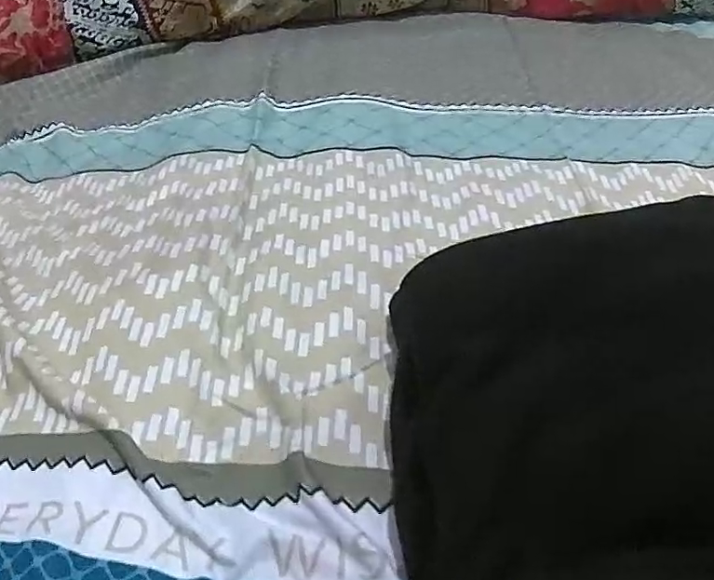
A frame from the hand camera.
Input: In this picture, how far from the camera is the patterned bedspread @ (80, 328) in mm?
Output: 345 millimetres or so.
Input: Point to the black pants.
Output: (639, 413)
